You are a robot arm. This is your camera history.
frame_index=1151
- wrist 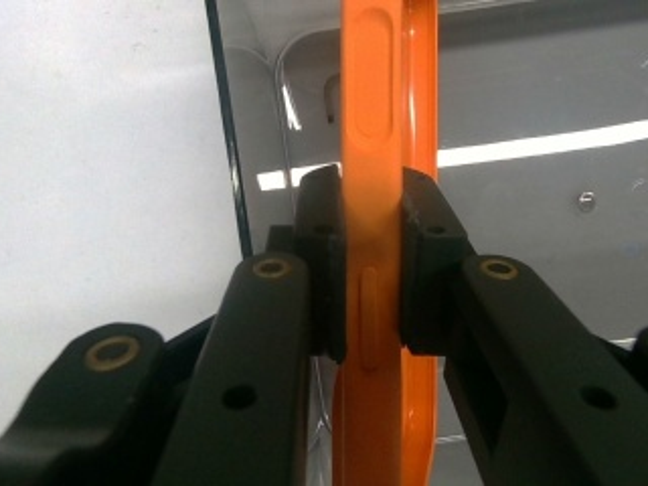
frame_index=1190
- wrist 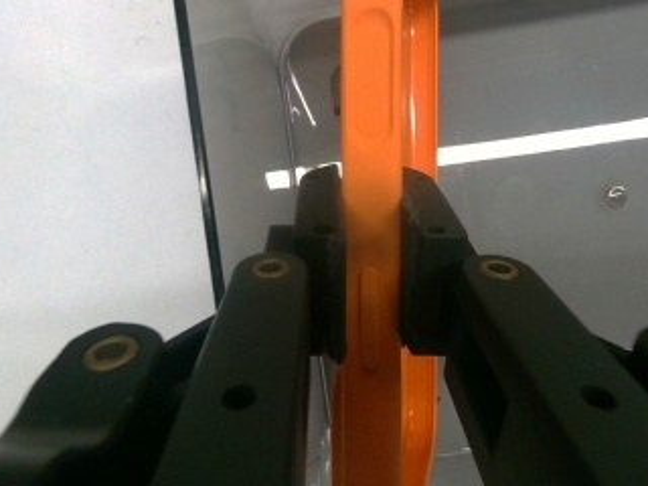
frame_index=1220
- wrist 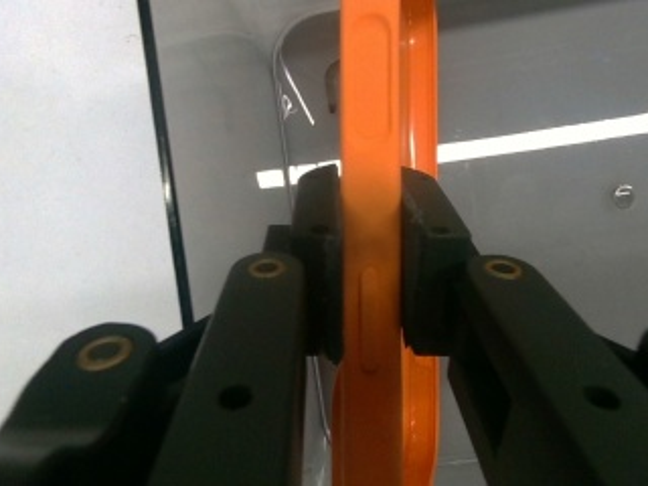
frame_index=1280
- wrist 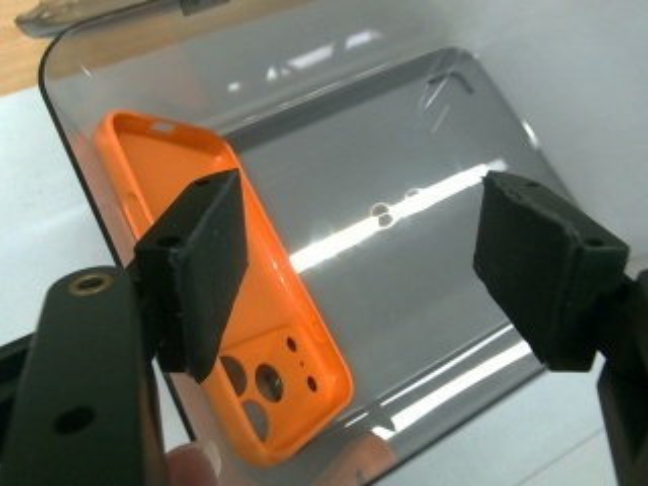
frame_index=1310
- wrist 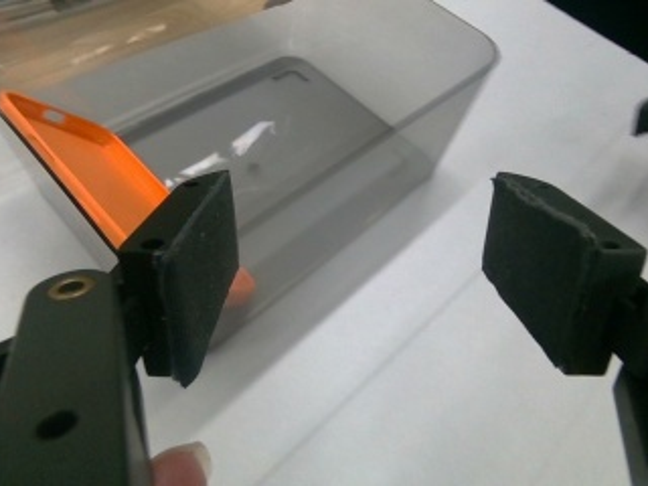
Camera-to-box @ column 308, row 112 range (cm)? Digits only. 33.7
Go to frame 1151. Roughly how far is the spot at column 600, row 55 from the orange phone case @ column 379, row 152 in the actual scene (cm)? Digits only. 13.3
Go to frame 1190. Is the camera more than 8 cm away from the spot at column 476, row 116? Yes
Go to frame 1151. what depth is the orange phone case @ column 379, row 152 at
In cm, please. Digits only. 9.3
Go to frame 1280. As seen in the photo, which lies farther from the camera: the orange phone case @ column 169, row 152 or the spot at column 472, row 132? spot at column 472, row 132
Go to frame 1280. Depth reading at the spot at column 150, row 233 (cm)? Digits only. 8.4
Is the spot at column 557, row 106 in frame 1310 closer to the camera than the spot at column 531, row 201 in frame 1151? No
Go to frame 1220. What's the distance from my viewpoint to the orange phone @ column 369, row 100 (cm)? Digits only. 9.3
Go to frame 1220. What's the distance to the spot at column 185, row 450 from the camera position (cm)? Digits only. 4.7
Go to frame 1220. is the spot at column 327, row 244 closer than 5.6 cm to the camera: No
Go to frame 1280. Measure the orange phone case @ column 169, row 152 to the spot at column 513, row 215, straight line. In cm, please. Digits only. 16.3
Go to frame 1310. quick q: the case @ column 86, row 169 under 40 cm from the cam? Yes
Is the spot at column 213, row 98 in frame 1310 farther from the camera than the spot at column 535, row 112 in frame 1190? Yes
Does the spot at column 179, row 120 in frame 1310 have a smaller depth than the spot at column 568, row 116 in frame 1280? No
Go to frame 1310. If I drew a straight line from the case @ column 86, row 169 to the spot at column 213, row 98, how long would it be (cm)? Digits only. 12.2
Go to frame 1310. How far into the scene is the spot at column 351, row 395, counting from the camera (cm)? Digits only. 22.7
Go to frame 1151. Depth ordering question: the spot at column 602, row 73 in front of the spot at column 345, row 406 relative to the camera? No
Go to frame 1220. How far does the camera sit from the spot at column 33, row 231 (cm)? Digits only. 16.8
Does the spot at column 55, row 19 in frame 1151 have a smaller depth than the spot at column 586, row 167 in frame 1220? No
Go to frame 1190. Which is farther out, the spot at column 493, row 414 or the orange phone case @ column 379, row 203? orange phone case @ column 379, row 203
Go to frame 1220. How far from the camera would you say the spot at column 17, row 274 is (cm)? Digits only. 16.9
